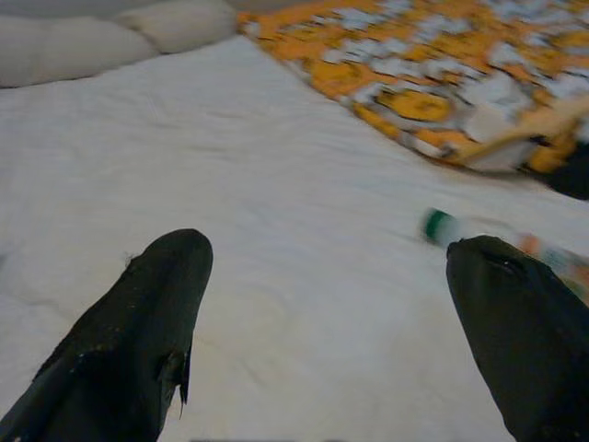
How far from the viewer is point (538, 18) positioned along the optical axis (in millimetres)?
922

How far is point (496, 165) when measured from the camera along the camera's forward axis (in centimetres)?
47.2

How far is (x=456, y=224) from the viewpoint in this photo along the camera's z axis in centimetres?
38.8

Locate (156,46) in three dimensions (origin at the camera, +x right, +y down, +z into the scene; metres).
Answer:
(-0.371, -0.468, 1.000)

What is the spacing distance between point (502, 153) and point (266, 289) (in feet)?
1.08

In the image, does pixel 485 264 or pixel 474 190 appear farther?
pixel 474 190

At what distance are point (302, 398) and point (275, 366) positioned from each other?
0.04 meters

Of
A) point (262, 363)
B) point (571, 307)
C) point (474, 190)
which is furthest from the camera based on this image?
point (474, 190)

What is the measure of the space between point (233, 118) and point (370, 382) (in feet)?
1.73

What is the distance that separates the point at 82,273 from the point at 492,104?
61.7 cm

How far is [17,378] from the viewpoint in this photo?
0.33 m

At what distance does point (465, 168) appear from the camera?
50.6cm

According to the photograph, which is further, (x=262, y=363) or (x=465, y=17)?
(x=465, y=17)

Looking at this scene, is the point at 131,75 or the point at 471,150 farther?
the point at 131,75

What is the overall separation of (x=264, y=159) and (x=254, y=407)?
36.3 cm

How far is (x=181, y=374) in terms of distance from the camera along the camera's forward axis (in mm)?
81

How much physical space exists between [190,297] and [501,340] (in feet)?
0.22

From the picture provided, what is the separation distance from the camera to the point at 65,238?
18.71 inches

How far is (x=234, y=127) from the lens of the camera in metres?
0.66

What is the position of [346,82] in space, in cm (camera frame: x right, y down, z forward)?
(9.3, -27.1, 73.0)

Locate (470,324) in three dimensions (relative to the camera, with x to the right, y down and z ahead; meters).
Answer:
(0.041, 0.024, 0.090)

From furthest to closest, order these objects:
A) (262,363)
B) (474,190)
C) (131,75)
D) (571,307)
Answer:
(131,75)
(474,190)
(262,363)
(571,307)

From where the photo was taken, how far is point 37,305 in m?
0.40
